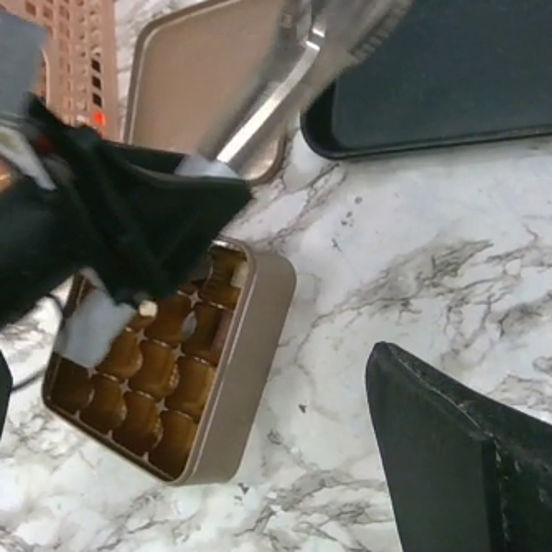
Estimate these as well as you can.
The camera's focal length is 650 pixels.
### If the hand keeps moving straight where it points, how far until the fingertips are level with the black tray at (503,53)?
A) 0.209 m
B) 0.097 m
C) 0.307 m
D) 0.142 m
C) 0.307 m

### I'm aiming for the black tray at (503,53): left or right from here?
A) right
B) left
A) right

